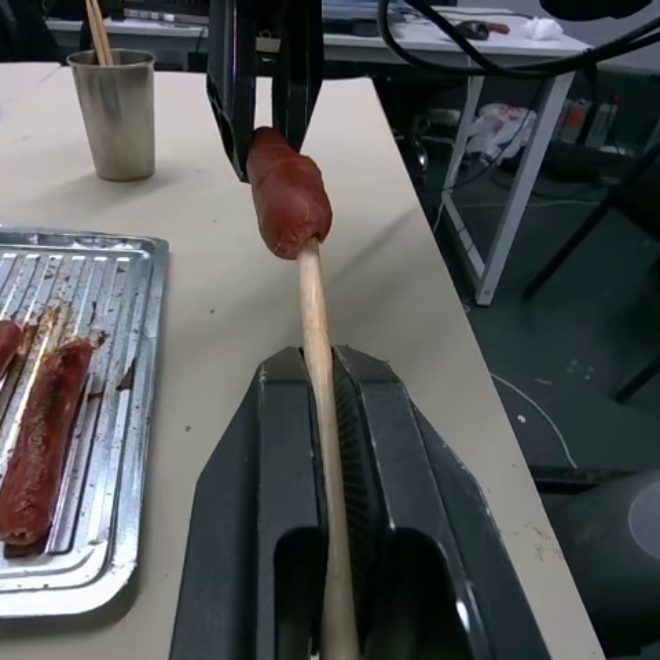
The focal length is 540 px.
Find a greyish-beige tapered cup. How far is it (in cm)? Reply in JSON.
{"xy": [121, 116], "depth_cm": 39.1}
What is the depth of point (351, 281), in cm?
30.9
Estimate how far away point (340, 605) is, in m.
0.066
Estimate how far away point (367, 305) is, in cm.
28.8
